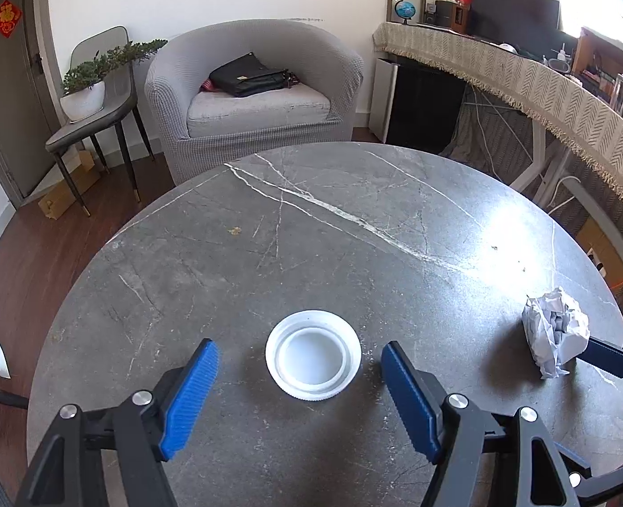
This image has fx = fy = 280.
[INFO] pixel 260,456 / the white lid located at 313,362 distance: 0.049 meters.
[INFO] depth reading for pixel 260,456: 0.088 meters.
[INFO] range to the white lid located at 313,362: 0.115 meters.
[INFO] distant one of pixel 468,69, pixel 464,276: Pixel 468,69.
